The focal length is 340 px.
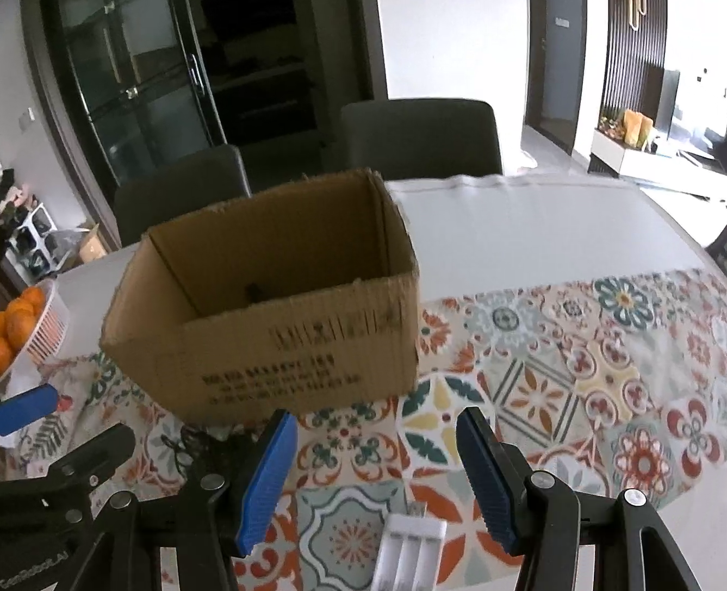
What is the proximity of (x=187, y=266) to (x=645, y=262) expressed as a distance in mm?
622

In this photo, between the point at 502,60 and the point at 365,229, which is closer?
the point at 365,229

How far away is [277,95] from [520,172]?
2.231 meters

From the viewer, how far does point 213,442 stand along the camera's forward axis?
25.6 cm

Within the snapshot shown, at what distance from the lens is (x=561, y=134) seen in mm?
2720

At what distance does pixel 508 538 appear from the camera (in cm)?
5.8

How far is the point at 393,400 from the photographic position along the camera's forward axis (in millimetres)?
295

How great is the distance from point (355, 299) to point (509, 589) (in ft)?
0.808

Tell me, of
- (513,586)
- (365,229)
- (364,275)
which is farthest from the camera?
(364,275)

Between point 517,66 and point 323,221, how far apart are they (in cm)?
136.0

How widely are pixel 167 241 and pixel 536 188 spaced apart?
1.925 feet

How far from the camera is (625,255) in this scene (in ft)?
1.298

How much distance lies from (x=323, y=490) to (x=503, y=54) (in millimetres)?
1533

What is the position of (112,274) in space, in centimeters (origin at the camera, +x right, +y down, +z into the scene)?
(-50.5, -5.6, 53.8)

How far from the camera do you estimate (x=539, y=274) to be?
1.267 feet

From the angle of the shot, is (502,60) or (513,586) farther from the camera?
(502,60)

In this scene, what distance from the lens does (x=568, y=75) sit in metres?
2.281

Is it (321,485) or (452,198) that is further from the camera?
(452,198)

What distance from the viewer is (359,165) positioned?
72.6cm

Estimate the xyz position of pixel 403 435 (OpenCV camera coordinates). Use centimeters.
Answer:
(3.4, 12.0, 27.1)

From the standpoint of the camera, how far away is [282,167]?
2423 mm

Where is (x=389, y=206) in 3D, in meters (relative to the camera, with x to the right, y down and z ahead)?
(0.019, -0.068, 0.251)

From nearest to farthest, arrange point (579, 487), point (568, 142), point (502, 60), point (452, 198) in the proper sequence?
point (579, 487) < point (452, 198) < point (502, 60) < point (568, 142)
